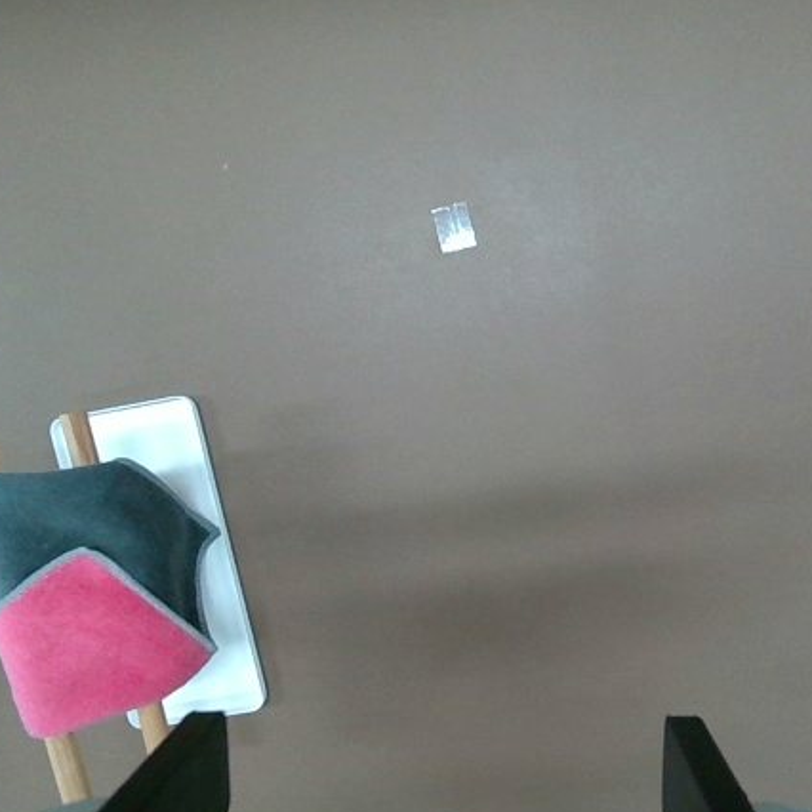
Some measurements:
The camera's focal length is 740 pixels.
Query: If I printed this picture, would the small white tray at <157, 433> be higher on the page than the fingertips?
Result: Yes.
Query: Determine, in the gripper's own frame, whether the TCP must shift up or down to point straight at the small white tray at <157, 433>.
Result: Move the gripper up.
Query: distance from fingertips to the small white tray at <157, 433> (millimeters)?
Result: 446 mm in a straight line.
